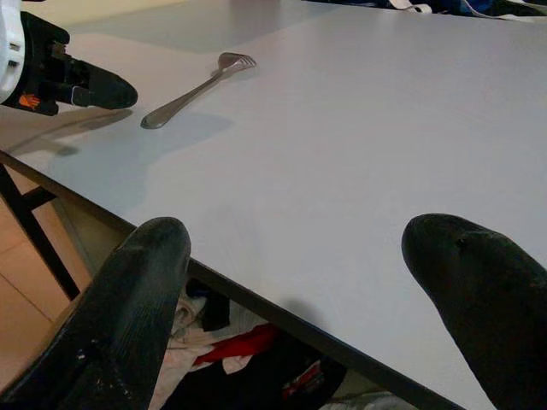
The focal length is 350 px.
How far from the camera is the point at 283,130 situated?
0.285m

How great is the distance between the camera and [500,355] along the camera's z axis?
68 mm

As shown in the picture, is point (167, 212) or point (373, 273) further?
point (167, 212)

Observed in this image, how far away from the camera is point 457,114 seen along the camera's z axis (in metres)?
0.297

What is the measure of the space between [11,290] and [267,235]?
47.73 inches

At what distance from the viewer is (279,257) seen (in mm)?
183

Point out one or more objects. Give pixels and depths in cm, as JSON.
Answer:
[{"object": "fork", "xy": [193, 90], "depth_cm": 34.0}]

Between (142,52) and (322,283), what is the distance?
424 millimetres

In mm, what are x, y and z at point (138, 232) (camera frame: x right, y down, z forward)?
(-34, 8, 86)

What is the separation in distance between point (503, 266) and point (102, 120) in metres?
0.325

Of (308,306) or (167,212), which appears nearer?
(308,306)

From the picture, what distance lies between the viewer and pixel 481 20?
0.579 m

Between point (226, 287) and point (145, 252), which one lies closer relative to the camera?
point (145, 252)

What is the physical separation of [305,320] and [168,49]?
44.0 centimetres

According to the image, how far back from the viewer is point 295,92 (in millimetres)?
343

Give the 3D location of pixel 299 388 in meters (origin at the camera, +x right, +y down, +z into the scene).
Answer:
(0.049, 0.369, 0.682)

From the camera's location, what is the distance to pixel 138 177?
24.3 centimetres

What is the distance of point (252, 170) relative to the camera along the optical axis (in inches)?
9.59
